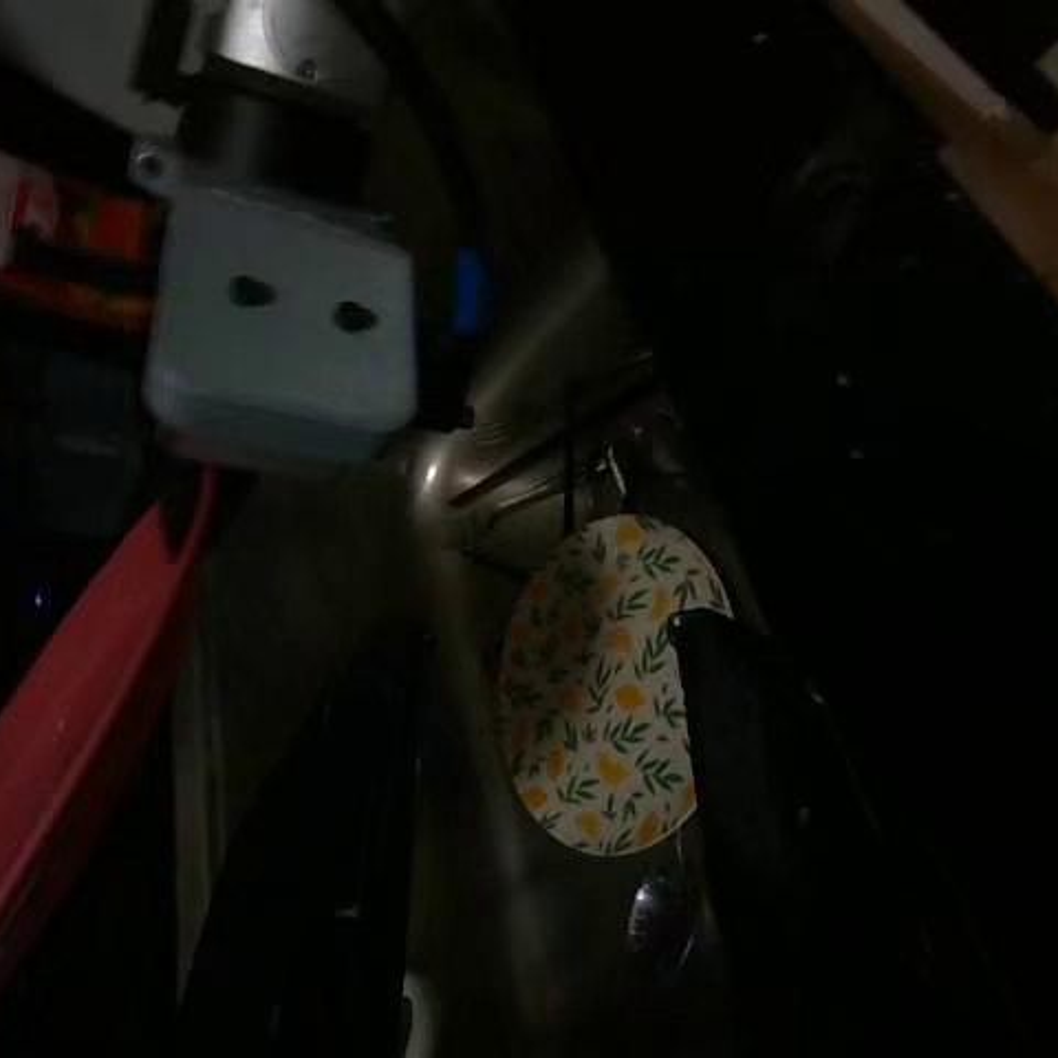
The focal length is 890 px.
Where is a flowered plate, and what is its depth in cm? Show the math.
Position in the image: (591, 717)
Opposite edges: (577, 846), (638, 517)
Size in the image = sqrt((638 - 577)**2 + (846 - 517)**2) = 335 px
Real size ~ 18.8 cm
Distance = focal length * real size / size in the image = 890 * 18.8 / 335 = 49.9 cm
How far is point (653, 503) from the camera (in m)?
0.527
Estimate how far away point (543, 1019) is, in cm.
48.7
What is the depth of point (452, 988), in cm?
50.1
